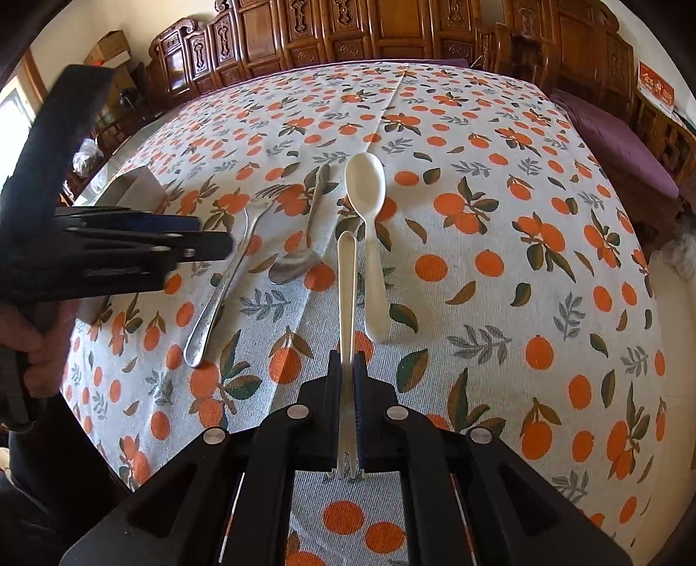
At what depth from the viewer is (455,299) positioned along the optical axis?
15.3cm

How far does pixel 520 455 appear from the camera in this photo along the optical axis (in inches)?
4.00

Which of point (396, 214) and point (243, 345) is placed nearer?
point (243, 345)

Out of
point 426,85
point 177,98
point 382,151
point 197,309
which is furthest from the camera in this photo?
point 177,98

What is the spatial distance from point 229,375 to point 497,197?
243 millimetres

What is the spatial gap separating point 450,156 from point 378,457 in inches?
10.05

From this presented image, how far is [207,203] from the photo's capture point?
25.1 centimetres

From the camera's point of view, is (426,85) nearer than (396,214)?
No

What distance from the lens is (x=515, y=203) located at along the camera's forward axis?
0.182 metres

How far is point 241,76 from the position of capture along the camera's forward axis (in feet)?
3.432

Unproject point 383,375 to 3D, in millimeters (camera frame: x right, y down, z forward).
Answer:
(20, 44, 140)

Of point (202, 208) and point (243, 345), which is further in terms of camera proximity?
point (202, 208)

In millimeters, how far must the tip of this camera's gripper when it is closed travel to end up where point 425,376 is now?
43

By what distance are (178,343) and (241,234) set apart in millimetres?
104

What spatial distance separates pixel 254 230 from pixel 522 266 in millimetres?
210

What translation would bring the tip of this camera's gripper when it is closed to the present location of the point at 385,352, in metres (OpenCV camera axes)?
(0.021, -0.004, 0.016)

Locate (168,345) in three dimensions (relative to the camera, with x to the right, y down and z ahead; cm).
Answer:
(-13.8, 4.0, 17.2)

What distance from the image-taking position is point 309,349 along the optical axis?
154 millimetres

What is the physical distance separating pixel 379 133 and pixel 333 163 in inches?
2.90

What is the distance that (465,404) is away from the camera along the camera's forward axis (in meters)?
0.123

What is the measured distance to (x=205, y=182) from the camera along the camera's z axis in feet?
0.905

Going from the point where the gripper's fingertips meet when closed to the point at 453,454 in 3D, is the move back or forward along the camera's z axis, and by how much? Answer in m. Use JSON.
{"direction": "back", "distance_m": 0.064}

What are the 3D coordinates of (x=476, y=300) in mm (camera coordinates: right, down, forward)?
(80, 4, 150)

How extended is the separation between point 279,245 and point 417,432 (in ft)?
0.544

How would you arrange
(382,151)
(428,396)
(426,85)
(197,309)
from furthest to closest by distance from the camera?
(426,85) > (382,151) > (197,309) > (428,396)

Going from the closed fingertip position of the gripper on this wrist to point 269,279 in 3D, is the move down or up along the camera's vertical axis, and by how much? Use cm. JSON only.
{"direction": "up", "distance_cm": 4.7}

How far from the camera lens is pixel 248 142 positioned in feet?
1.012
